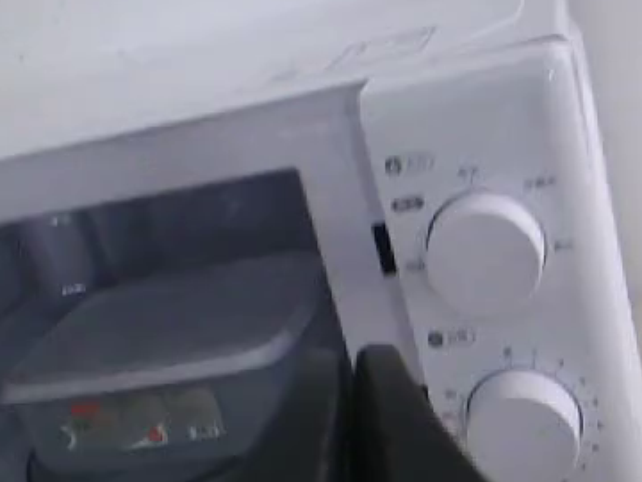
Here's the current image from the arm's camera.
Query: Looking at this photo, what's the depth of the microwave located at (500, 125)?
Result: 31.5cm
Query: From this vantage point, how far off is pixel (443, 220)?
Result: 32.5cm
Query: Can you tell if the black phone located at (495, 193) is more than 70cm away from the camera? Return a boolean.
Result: Not visible
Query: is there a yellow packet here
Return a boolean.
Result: False
